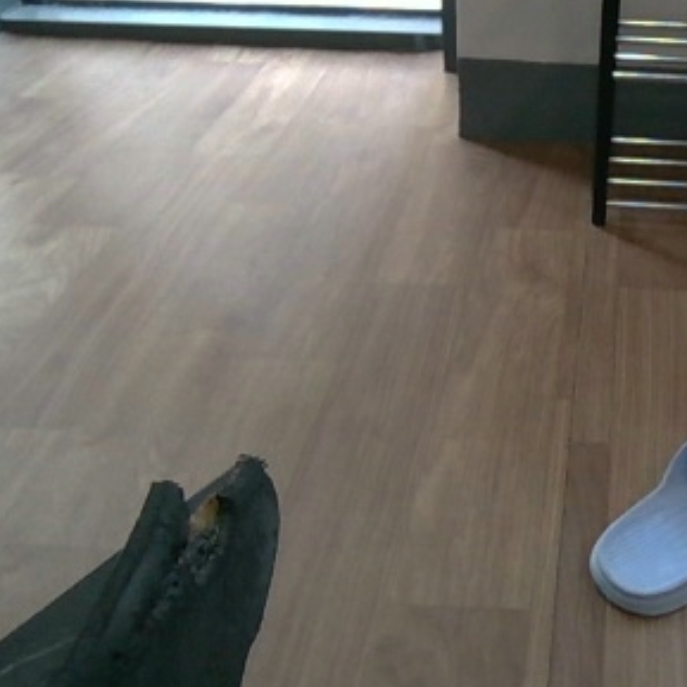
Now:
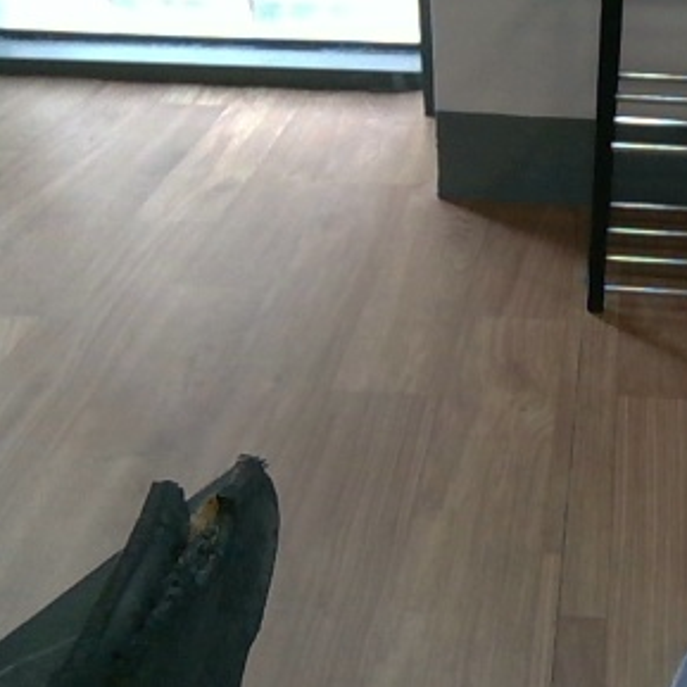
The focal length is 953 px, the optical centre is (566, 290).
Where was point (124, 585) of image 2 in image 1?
on the gripper
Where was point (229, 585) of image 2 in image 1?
on the gripper
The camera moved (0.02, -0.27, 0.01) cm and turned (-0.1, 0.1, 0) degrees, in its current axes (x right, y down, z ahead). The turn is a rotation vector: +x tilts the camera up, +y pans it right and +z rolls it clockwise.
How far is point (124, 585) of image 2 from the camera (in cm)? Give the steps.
In image 1: it moves with the camera, so can't triangulate
Depth by eye ≈ 7.6 cm
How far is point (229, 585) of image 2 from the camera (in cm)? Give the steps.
In image 1: it moves with the camera, so can't triangulate
Depth by eye ≈ 8.6 cm
